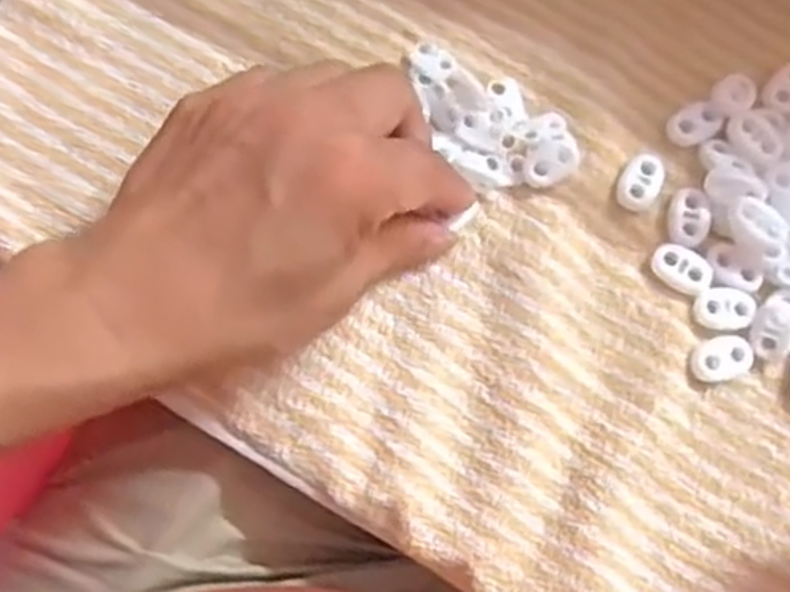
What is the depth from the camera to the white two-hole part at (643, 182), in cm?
34.4
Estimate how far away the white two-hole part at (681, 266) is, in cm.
33.6
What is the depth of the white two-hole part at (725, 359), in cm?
32.9
